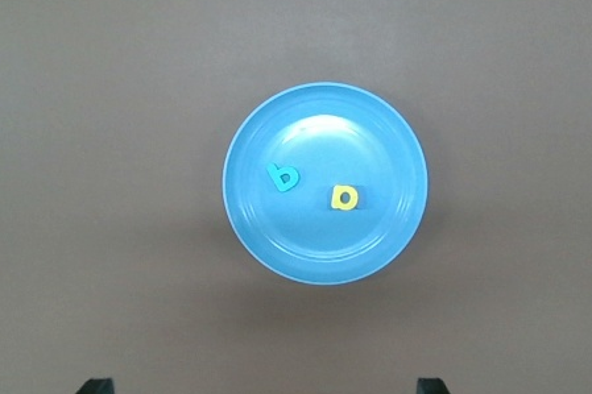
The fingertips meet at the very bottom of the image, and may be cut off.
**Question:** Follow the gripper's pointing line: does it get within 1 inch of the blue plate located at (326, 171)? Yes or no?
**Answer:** No.

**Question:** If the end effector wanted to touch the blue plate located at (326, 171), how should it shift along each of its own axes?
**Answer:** Right 3.6 cm, then up 5.7 cm, then forward 35.3 cm.

